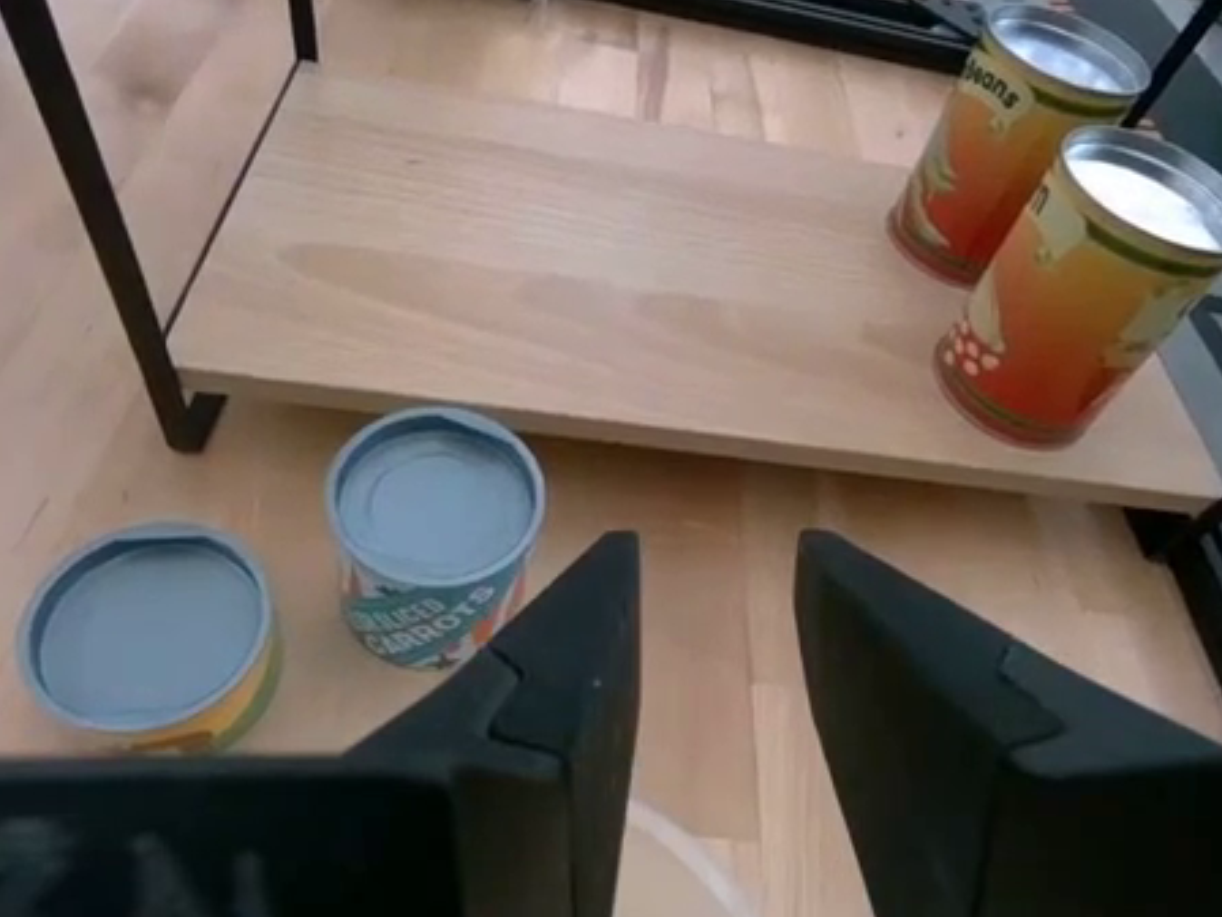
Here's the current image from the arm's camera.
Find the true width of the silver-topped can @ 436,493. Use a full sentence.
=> The breadth of the silver-topped can @ 436,493 is about 5.5 cm.
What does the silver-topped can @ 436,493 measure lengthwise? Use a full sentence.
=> The true length of the silver-topped can @ 436,493, not its pixel size, is 8.2 cm.
